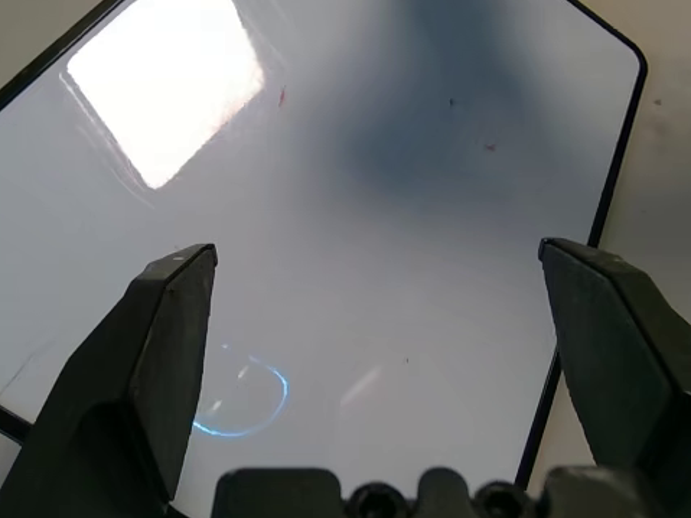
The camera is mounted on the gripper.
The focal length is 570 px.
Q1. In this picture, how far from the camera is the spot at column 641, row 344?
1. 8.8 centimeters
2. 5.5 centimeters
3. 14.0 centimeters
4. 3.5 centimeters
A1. 1

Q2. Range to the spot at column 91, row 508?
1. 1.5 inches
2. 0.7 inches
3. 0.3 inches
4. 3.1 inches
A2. 4

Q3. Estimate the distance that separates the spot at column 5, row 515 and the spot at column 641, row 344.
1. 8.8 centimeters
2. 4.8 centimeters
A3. 1

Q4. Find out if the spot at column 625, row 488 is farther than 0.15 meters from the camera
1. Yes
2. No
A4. 2

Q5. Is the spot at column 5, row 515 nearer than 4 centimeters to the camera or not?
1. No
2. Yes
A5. 1

